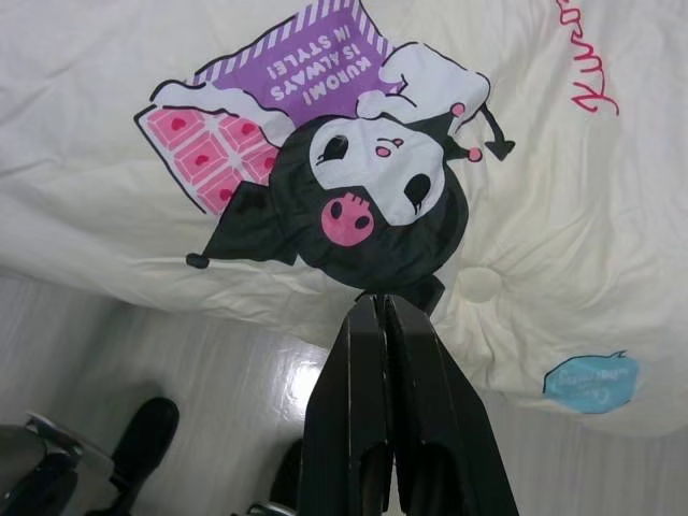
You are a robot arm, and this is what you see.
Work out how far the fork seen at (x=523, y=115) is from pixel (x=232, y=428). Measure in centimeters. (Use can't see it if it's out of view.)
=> can't see it
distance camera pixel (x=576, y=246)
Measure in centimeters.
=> 33
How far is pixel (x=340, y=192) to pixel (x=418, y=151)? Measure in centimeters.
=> 6
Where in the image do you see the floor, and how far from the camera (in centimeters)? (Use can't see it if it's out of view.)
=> (x=195, y=356), 71 cm
